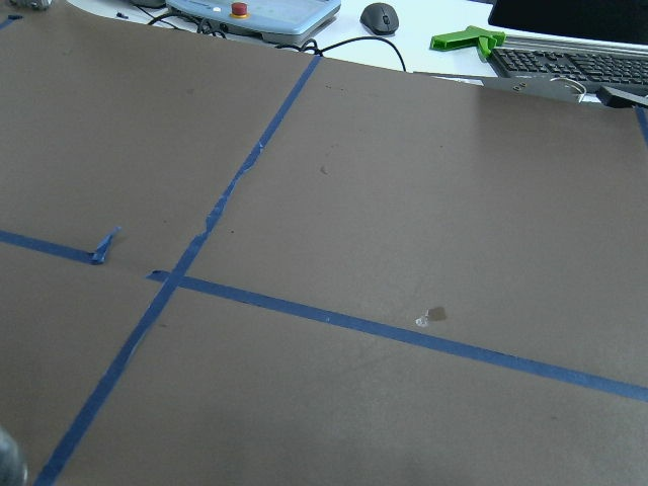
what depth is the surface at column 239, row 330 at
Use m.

It's roughly 0.308 m from the lens.

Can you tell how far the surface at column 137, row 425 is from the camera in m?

About 0.259 m.

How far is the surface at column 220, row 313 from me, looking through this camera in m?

It's about 0.317 m away.

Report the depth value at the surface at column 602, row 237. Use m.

0.407 m or so.

